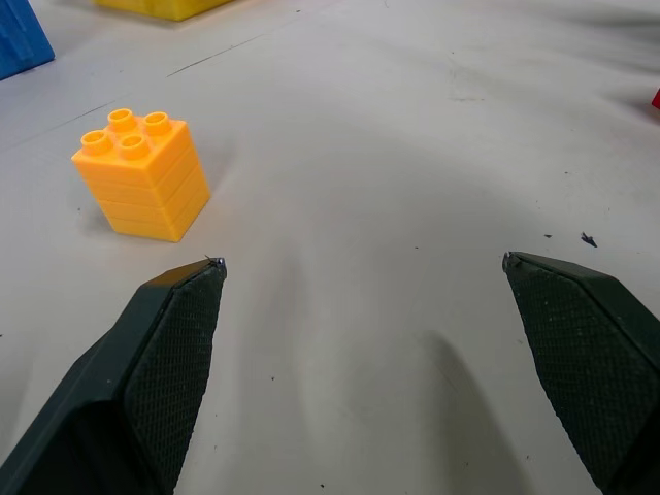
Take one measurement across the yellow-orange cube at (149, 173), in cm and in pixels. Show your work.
Actual span ≈ 4.0 cm
Edges: (99, 204), (194, 146)
Span in the image = sqrt((194 - 99)^2 + (204 - 146)^2) = 111 px
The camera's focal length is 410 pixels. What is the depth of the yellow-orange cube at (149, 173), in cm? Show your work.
Distance = focal length * actual span / span in the image = 410 * 4.0 / 111 = 14.8 cm
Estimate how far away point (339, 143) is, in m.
0.201
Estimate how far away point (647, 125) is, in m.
0.201
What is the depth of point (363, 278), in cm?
14.0
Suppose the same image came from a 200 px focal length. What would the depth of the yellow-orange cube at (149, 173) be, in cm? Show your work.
Distance = focal length * actual span / span in the image = 200 * 4.0 / 111 = 7.2 cm
